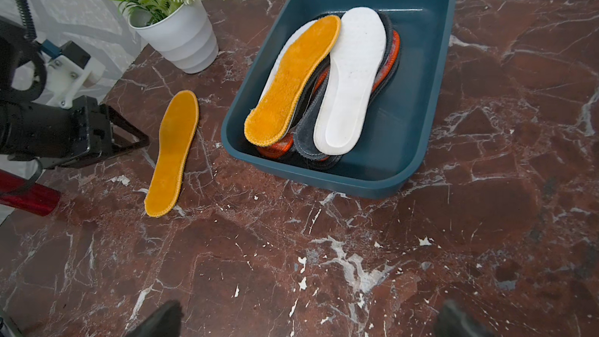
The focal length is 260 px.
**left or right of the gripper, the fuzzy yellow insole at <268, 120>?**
Left, judging by the image.

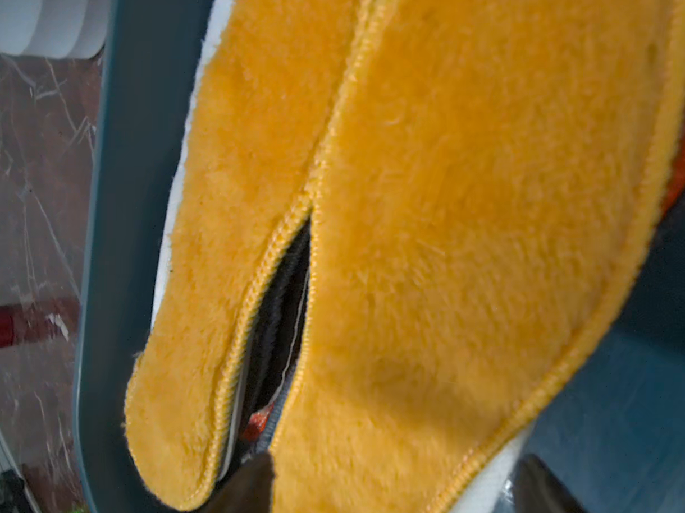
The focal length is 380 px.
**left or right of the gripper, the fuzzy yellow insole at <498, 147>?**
Right, judging by the image.

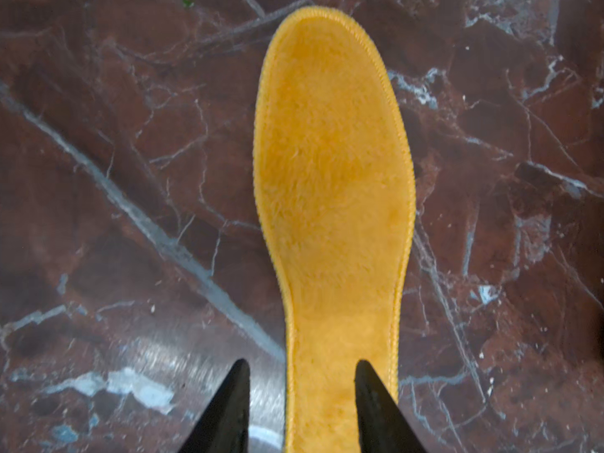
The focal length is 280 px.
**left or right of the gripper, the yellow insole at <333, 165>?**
Right, judging by the image.

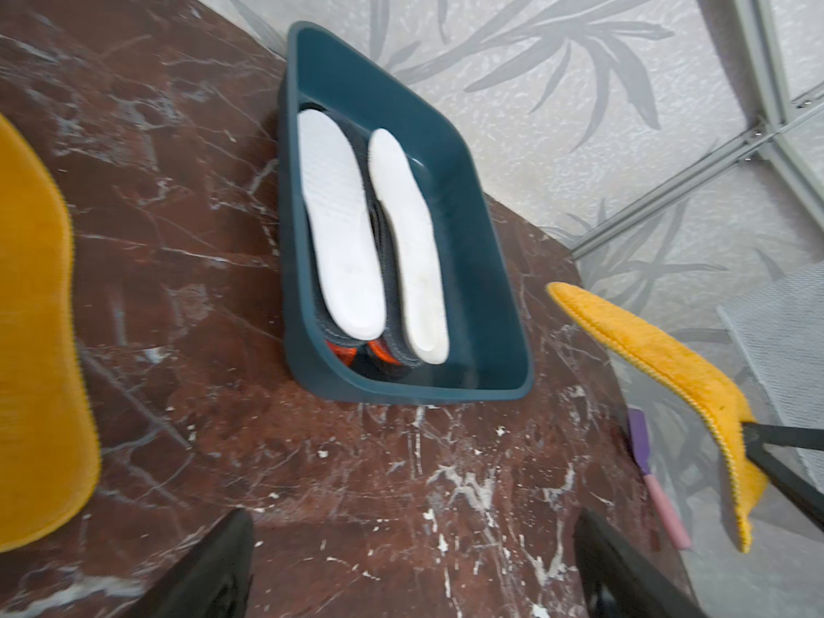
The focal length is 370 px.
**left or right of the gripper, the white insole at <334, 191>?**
Left, judging by the image.

